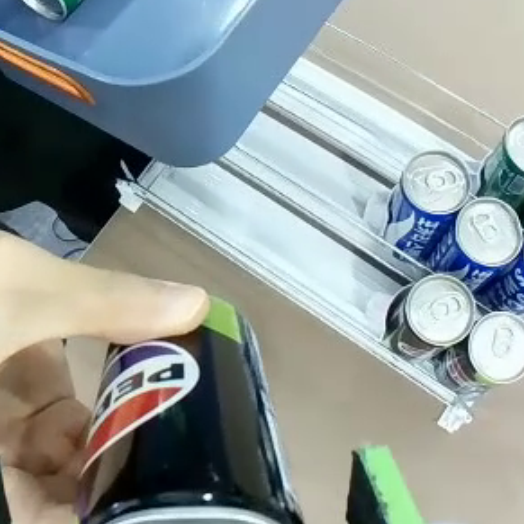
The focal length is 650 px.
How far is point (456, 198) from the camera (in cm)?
44.1
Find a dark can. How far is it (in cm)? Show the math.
Position in the image: (431, 316)
Edge pixels: (410, 285), (444, 347)
Size in the image = √((444 − 410)² + (347 − 285)²) = 71 px
Real size ≈ 5.1 cm
Distance from the camera = focal length × real size ÷ size in the image = 650 × 5.1 ÷ 71 = 46.7 cm
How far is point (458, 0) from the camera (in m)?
0.633
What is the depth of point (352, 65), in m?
0.630
